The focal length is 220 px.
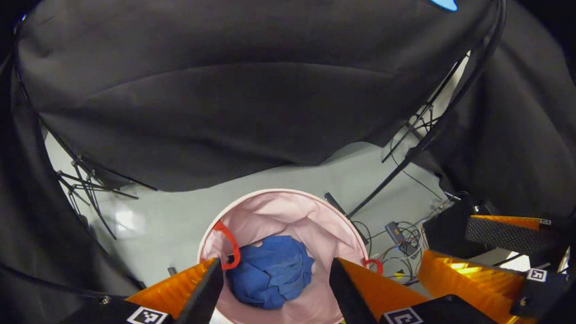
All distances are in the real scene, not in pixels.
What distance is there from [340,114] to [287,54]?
11.10 inches

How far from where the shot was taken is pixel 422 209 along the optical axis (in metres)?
1.007

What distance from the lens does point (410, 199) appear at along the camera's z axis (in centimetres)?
103.2

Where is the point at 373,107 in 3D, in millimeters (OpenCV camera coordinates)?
(285, -210, 670)

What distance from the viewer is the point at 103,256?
0.536 m

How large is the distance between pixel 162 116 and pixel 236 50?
10.98 inches

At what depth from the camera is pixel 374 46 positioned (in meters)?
0.456

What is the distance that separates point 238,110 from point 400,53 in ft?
1.582

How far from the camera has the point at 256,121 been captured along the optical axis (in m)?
0.642

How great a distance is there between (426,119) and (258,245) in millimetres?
1130

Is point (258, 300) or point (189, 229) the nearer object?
point (258, 300)

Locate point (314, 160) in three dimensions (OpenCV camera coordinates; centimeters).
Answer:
(10.9, -0.7, 90.1)

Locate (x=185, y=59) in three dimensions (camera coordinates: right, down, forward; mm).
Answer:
(-233, -279, 416)

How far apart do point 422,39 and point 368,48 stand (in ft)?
0.538

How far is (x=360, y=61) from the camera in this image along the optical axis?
1.614 feet

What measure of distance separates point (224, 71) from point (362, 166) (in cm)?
83.4

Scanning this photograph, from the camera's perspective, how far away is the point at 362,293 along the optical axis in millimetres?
98

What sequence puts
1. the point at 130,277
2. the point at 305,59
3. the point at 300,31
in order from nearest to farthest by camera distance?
1. the point at 300,31
2. the point at 305,59
3. the point at 130,277

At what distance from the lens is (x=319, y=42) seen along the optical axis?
0.463 m

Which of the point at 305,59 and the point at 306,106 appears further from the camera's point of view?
the point at 306,106

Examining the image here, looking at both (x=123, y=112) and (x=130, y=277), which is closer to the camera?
(x=123, y=112)

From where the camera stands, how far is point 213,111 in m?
0.564

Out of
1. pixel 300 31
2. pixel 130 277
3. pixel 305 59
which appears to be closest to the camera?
pixel 300 31
